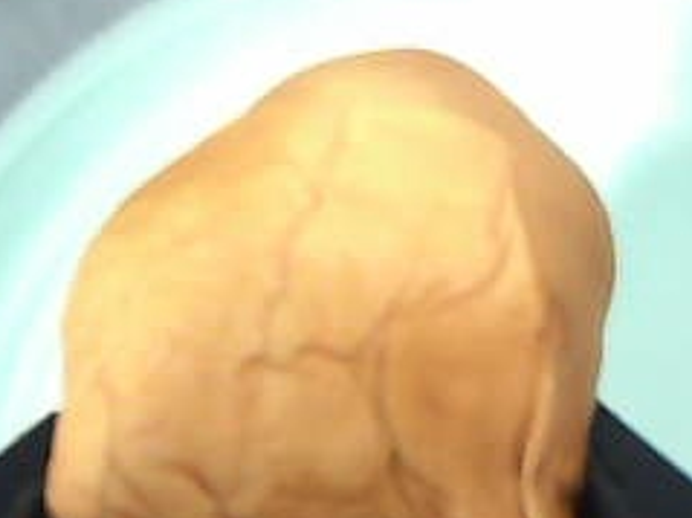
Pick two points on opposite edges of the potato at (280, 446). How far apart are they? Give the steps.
Physical span: about 4.0 cm
Edges: (57, 434), (583, 463)
Span in pixels = sqrt((583 - 57)^2 + (463 - 434)^2) = 527 px
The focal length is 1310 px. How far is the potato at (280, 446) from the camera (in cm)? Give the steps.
Depth = focal length * physical span / span in pixels = 1310 * 4.0 / 527 = 9.9 cm
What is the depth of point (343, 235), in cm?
9.7
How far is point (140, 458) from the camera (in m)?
0.094
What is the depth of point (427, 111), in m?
0.102
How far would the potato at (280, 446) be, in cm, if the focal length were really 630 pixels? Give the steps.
Depth = focal length * physical span / span in pixels = 630 * 4.0 / 527 = 4.8 cm
